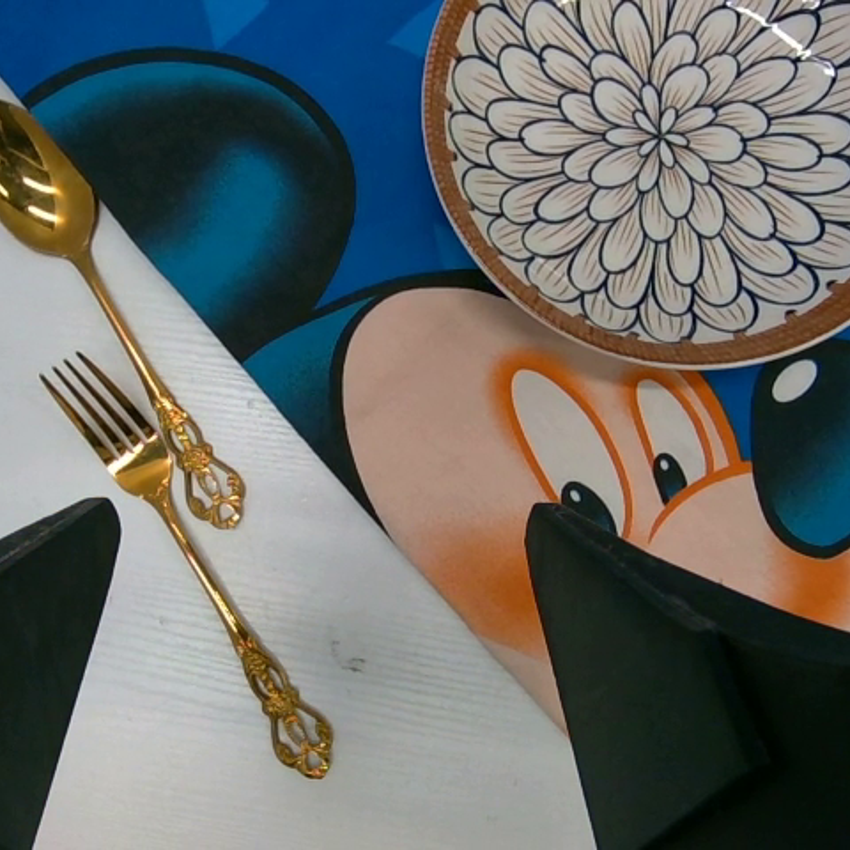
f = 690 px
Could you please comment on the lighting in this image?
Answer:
The scene is well lit, with bright reflections on the shiny spoon and plate.
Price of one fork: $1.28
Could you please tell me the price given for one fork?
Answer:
The price given for one fork is $1.28.
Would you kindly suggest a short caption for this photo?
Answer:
Gold cutlery and a patterned plate
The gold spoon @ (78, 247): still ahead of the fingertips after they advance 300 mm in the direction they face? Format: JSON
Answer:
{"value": false}
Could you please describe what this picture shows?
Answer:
A gold fork and spoon with ornate handles lie on a white wood-grain surface beside a blue cloth or sheet with a large cartoon mouse face, with a petal-patterned plate at the top right and black gripper jaws at the lower edges.
